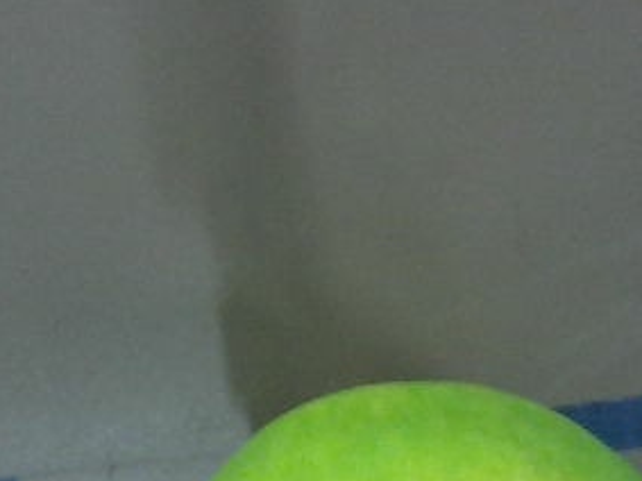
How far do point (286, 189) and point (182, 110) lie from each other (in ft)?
0.067

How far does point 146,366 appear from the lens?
17.7 cm

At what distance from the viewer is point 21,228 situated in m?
0.171

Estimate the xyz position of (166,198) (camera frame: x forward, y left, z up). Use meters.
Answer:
(0.168, 0.024, 0.007)

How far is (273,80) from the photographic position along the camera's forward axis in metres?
0.162

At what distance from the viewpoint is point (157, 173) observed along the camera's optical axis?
0.167 meters

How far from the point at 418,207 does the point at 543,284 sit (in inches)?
0.95

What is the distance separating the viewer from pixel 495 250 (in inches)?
6.64

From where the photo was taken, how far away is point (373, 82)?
161 millimetres

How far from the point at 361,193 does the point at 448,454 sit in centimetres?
5.1

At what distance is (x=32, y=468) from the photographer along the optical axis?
7.24 inches

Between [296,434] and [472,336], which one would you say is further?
[472,336]

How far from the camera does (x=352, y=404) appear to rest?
14.2 centimetres

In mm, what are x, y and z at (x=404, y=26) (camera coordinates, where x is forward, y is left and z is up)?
(159, -13, 32)

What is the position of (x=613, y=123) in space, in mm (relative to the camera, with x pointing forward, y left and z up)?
(162, -45, 18)

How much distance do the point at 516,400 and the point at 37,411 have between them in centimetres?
8.3

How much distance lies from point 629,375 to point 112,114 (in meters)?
0.094

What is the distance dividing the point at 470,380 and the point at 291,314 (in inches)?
1.26

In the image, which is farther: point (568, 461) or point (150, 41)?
point (150, 41)

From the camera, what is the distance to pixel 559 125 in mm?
162

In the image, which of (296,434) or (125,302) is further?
(125,302)
